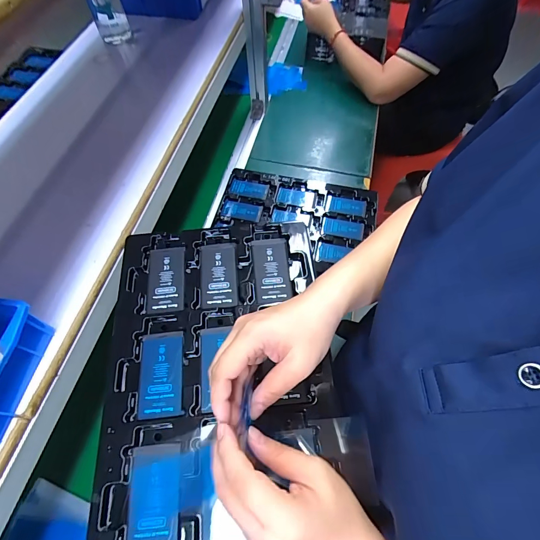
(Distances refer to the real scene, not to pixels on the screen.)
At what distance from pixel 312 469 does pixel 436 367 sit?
0.402ft

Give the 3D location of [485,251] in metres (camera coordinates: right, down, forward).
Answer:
(0.132, -0.011, 0.201)

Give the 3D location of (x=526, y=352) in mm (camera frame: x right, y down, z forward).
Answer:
(129, 42, 165)

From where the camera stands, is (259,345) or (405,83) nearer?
(259,345)

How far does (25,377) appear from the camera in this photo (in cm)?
32.8

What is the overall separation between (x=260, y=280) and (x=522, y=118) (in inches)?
10.62

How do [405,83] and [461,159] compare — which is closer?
[461,159]

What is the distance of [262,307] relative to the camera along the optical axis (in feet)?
1.205

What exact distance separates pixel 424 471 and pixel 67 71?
2.643 ft

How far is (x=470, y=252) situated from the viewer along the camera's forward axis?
210mm

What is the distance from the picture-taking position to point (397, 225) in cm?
35.8

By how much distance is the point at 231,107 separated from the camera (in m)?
0.846

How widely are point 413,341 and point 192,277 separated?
0.854ft

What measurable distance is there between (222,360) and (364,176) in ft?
2.136

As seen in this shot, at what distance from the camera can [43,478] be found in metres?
0.493

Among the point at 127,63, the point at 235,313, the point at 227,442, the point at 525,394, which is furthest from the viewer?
the point at 127,63

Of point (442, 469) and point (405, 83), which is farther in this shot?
point (405, 83)

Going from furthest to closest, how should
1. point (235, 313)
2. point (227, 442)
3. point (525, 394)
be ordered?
point (235, 313), point (227, 442), point (525, 394)

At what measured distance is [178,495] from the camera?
285mm

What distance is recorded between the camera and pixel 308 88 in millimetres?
927

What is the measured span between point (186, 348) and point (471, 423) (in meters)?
0.260

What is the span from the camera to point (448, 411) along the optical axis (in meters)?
0.185

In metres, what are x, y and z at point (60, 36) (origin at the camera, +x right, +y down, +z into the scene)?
(-0.498, -0.554, 0.779)
